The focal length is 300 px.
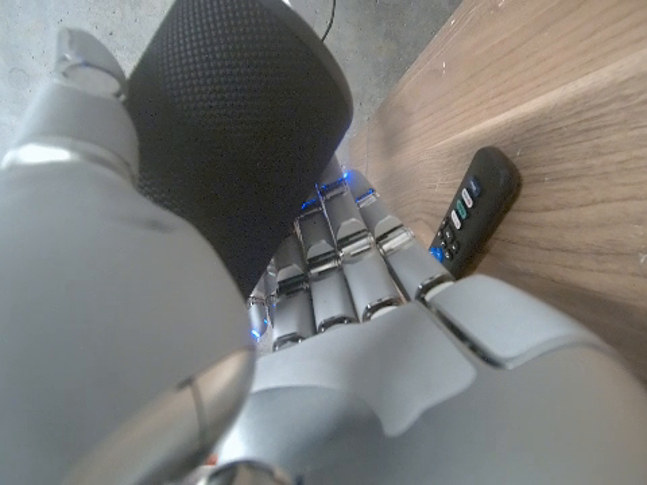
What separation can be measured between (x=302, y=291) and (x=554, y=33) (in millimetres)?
197

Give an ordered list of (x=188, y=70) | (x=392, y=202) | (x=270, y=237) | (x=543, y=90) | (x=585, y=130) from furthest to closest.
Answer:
1. (x=392, y=202)
2. (x=543, y=90)
3. (x=585, y=130)
4. (x=270, y=237)
5. (x=188, y=70)

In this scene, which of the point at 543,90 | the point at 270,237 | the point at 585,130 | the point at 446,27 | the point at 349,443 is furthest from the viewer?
the point at 446,27

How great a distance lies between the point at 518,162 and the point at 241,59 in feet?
0.610

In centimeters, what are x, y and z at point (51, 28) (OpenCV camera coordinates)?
(-60.1, -43.4, 68.7)

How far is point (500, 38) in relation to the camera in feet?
0.716

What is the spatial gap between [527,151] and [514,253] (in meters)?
0.059

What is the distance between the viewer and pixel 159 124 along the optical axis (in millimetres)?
84

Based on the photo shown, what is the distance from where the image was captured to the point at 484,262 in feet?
0.735

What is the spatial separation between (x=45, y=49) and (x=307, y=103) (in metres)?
0.928

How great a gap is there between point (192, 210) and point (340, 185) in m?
0.060

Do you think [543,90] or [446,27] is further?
[446,27]

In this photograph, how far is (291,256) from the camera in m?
0.112

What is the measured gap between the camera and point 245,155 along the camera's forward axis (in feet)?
0.291

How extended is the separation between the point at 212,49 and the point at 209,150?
0.076ft

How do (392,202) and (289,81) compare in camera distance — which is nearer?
(289,81)

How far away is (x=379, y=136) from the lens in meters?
0.544

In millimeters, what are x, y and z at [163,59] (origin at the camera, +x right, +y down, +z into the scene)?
(-41, -43, 80)

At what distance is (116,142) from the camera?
0.066m

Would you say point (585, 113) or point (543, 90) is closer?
point (585, 113)

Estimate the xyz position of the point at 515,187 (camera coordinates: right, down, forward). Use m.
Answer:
(0.121, -0.031, 0.189)

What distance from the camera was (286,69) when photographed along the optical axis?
3.27 inches

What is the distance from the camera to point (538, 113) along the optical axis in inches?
7.04
